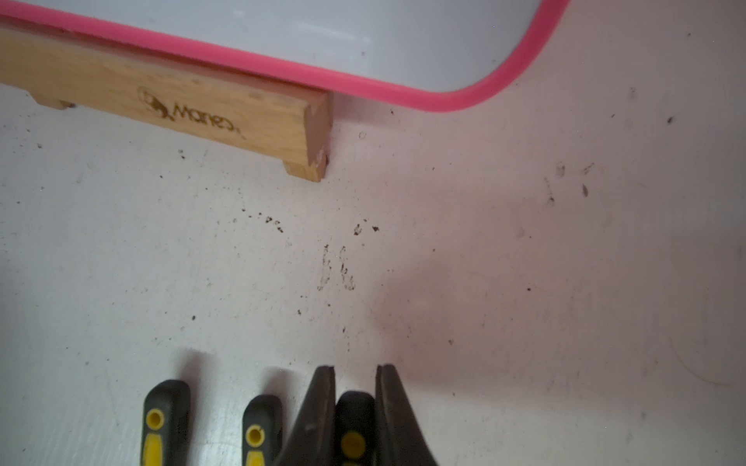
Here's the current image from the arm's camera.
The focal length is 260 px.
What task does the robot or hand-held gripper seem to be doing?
Picking up or placing a handled tool
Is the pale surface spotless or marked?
Marked with dark specks
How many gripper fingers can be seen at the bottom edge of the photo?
Two gripper fingers can be seen.
alignment move for the spot near 202,109 (cm)? Just the number. Count right and down as positive.
-5.9, -8.3
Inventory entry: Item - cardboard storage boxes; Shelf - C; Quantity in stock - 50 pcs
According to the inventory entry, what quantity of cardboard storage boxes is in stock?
The quantity in stock is 50 pcs.
